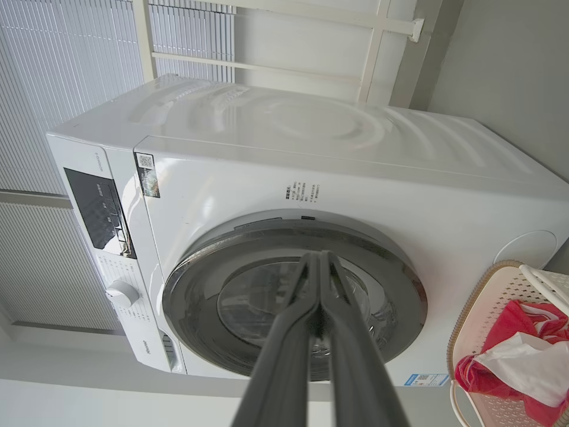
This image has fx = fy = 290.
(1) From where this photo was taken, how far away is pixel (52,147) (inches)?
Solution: 17 inches
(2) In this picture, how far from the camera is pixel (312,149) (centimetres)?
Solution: 44 centimetres
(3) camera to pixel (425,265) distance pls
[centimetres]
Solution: 47 centimetres
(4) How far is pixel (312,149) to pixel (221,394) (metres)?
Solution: 1.68 metres
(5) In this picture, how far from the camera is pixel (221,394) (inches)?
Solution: 65 inches
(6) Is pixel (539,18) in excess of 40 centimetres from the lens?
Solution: Yes
